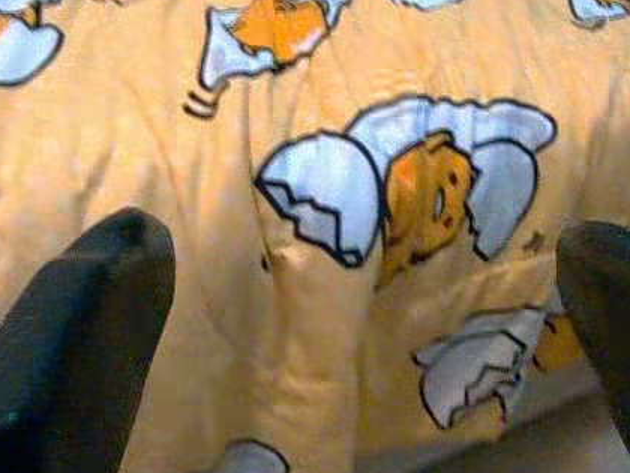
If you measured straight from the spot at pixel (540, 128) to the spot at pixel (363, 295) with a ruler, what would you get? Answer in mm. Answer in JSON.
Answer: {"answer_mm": 236}
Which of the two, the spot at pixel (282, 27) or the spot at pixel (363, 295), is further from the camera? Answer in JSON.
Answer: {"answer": "spot at pixel (282, 27)"}
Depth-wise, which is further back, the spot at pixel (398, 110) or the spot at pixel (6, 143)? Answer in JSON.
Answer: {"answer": "spot at pixel (398, 110)"}
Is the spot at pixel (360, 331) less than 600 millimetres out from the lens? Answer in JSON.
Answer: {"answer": true}
